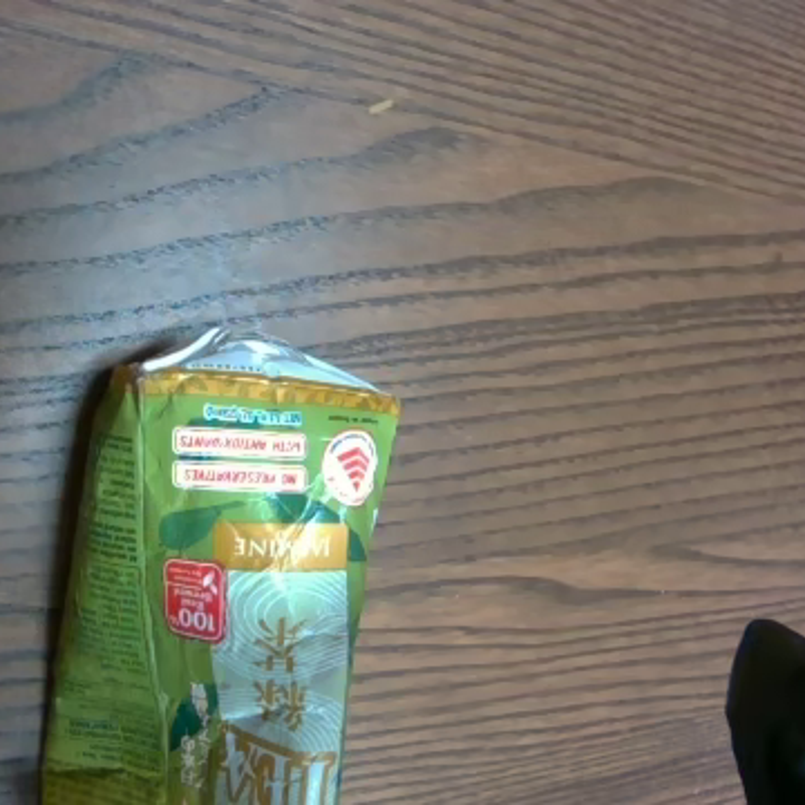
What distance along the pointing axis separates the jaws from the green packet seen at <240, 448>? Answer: The green packet seen at <240, 448>: 4.3 centimetres.
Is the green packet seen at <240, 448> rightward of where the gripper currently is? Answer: no
